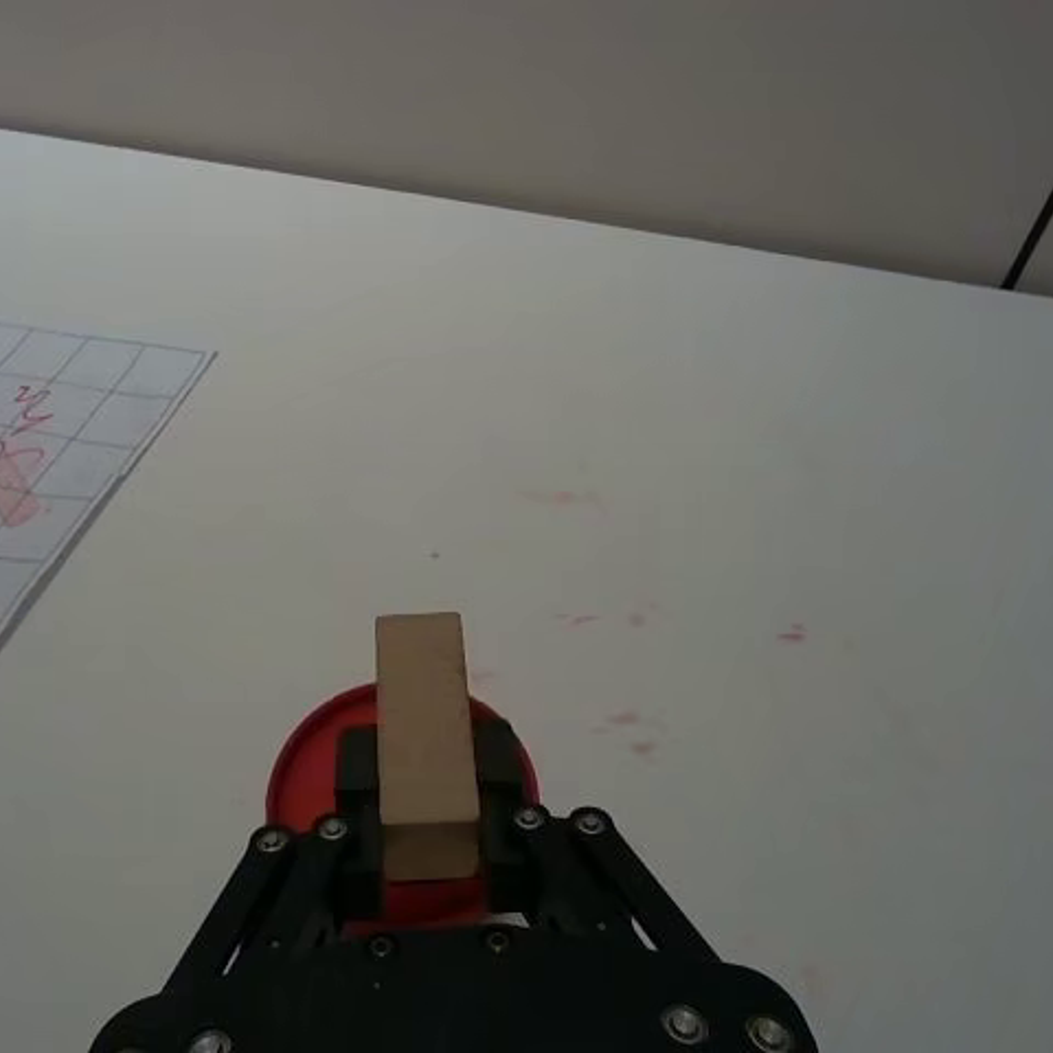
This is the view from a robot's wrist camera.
(1) Estimate how far the white table at (689, 439) lies from the stamp at (424, 744) in the physical scene. (Unit: meters) Format: JSON
Solution: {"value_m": 0.189}
(2) I'd like to know the width of the stamp at (424, 744). (Unit: meters) Format: JSON
Solution: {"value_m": 0.018}
(3) Along its longest axis, how long is the stamp at (424, 744) in meters? Format: JSON
Solution: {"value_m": 0.050}
(4) Please report the distance between the lens and the white table at (689, 439). (Unit: meters) Format: JSON
Solution: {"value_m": 0.306}
